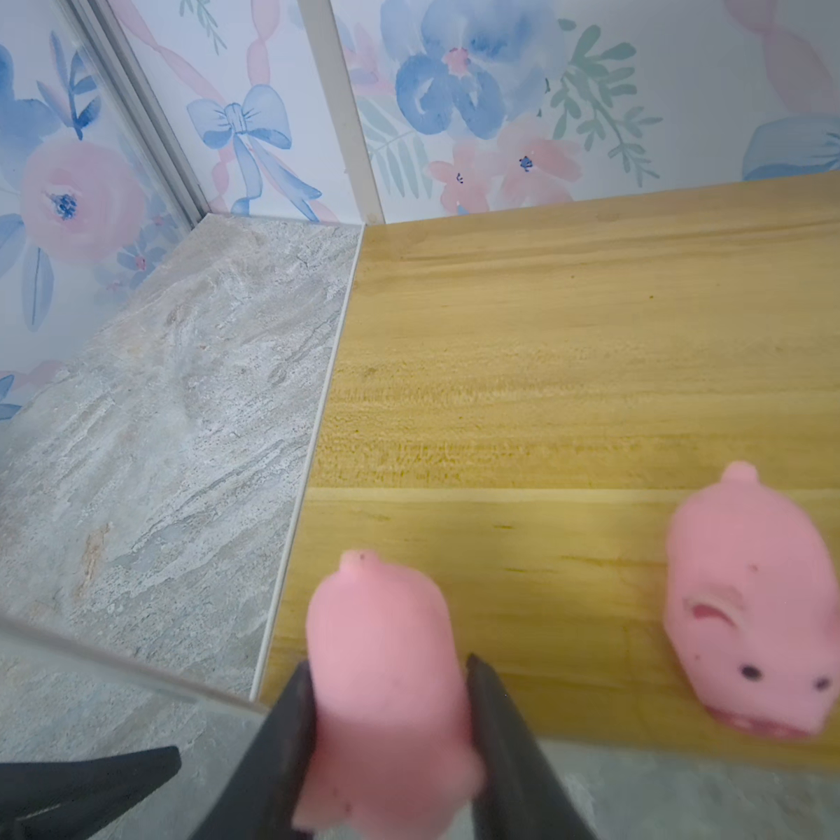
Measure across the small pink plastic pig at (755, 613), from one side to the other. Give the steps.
Actual size ≈ 3.5 cm
Edge pixels: (685, 671), (828, 553)
Size in pixels = √((828 - 685)² + (671 - 553)²) = 185 px
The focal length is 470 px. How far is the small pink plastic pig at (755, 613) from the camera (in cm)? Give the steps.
Depth = focal length × actual size / size in pixels = 470 × 3.5 / 185 = 8.9 cm
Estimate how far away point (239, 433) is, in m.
0.396
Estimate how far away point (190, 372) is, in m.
0.453
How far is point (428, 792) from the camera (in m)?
0.076
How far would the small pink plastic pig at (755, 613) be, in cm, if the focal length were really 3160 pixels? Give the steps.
Depth = focal length × actual size / size in pixels = 3160 × 3.5 / 185 = 59.8 cm
